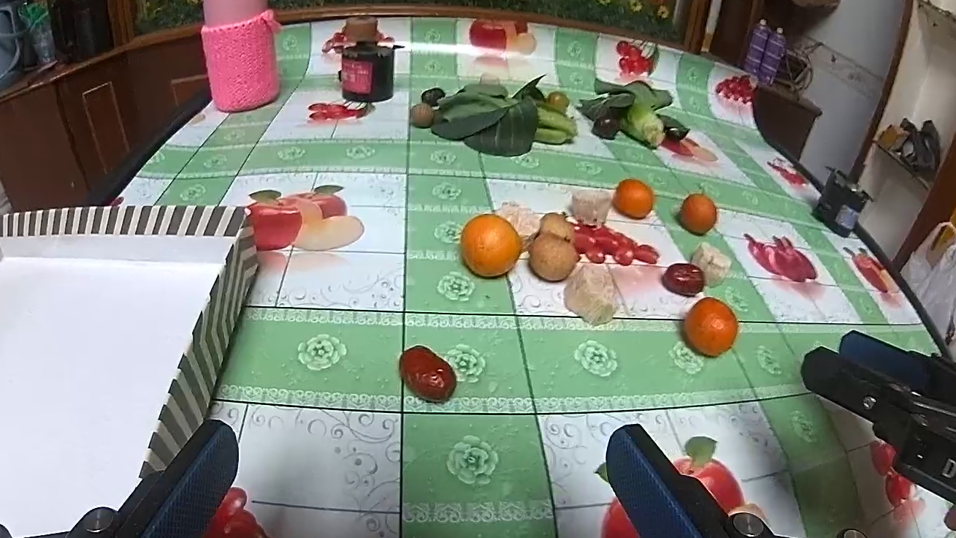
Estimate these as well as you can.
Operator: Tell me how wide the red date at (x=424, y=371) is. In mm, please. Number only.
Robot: 19
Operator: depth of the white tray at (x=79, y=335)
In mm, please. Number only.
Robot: 190
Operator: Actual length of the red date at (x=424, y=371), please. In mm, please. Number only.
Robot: 28
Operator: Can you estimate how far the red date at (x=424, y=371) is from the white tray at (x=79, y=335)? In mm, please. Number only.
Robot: 184
